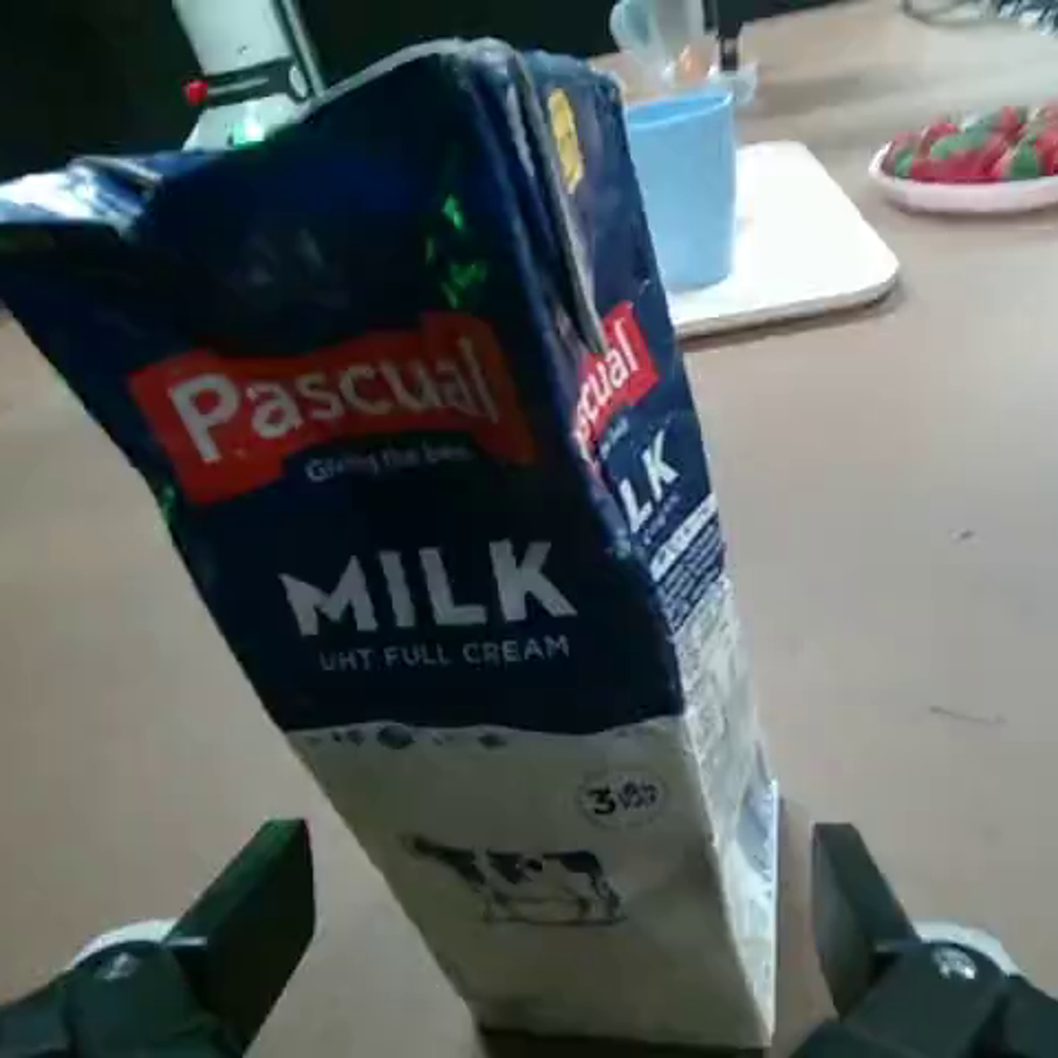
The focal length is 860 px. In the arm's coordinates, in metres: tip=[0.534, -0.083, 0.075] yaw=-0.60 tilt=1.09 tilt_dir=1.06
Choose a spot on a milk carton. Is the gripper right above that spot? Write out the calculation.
Milk carton: at (459, 510)
Going straight down, the gripper lands at: (568, 831)
Offset right in the picture ~ 0.001 m
Offset up in the picture ~ -0.002 m
Picture right, in the arm's axes = (cos(yaw), sin(yaw)) = (cos(-0.60), sin(-0.60)) = (0.825, -0.565)
Picture up, in the arm's axes = (-sin(yaw), cos(yaw)) = (0.565, 0.825)
Move = offset right * picture right + offset up * picture up = 0.001 * (0.825, -0.565) + (-0.002) * (0.565, 0.825) = (0.000, -0.002) m
Goal = tip + move = (0.534, -0.083) + (0.000, -0.002) = (0.534, -0.085) m
Length of the move = sqrt(0.000**2 + (-0.002)**2) = 0.002 m
Lined up (within 0.02 m)? 0.002 < 0.02, so yes
